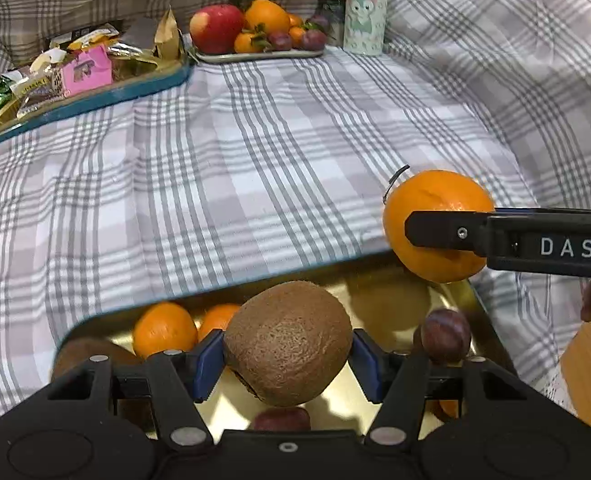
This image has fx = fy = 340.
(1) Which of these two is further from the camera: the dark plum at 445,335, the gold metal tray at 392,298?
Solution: the gold metal tray
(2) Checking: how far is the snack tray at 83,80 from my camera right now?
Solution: 326mm
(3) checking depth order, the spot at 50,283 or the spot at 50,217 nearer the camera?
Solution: the spot at 50,283
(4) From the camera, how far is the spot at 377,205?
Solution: 289mm
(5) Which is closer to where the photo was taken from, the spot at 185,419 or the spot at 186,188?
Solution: the spot at 185,419
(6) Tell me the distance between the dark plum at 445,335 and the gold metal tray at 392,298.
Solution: 54mm
